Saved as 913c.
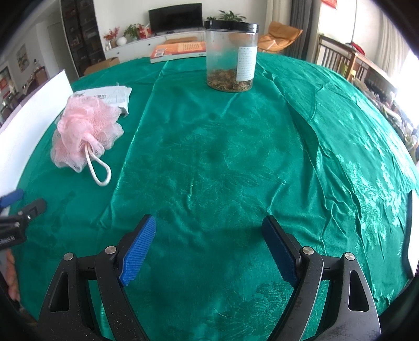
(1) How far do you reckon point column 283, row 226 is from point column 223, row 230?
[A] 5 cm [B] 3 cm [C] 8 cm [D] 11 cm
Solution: A
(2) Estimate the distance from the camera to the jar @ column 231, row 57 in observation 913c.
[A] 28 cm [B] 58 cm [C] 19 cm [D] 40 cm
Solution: C
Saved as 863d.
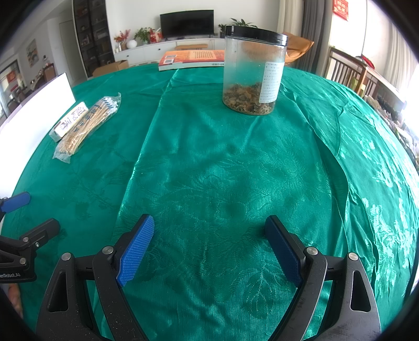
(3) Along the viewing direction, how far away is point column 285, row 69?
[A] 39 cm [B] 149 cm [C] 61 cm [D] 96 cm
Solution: A
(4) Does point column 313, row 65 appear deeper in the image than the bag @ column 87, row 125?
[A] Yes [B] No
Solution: A
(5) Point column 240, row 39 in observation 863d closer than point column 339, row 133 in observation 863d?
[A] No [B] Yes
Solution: B
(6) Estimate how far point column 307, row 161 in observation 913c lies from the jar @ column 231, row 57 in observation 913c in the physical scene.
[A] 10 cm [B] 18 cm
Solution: B
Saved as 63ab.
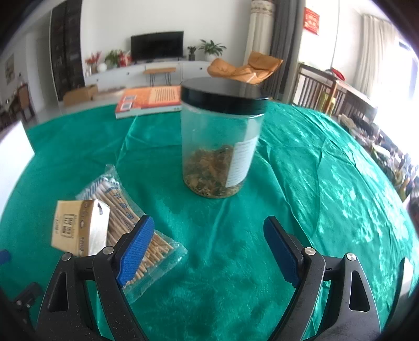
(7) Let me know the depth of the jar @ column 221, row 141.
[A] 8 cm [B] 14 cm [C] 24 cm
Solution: B
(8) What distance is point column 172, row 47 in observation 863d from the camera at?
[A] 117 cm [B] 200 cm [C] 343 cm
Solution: B
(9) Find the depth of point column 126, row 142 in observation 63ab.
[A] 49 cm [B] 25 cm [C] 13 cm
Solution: B
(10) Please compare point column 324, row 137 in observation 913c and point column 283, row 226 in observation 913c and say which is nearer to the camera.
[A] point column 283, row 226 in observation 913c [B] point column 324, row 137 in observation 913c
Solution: A
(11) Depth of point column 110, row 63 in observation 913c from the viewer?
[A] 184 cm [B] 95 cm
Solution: A
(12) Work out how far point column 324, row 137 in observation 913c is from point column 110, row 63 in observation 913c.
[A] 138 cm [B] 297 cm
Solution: B
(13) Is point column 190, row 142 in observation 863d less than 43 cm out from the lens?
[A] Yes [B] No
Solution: A
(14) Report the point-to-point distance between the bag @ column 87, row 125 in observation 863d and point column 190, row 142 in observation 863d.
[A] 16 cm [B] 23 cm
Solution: A
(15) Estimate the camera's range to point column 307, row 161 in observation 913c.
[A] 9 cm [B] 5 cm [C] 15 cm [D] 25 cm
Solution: C
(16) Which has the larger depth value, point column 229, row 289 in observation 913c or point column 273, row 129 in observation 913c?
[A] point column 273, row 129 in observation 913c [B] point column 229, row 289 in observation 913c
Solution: A
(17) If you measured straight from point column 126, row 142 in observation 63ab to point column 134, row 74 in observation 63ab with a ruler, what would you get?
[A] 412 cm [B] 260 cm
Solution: B
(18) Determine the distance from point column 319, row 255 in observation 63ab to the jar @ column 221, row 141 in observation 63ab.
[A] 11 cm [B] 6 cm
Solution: A
